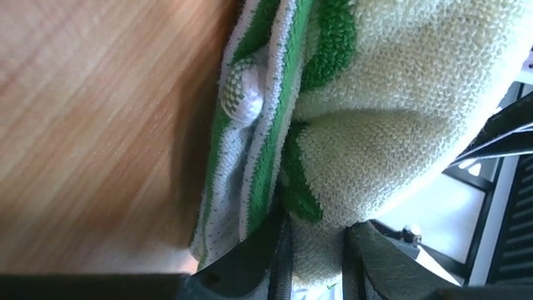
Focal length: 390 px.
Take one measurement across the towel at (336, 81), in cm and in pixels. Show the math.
True size ≈ 6.9 cm
Endpoints: (223, 59), (492, 113)
Size in the image = sqrt((492 - 223)^2 + (113 - 59)^2) = 274 px
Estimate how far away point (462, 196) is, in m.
2.157
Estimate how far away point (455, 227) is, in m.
2.098
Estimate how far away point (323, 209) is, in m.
0.112
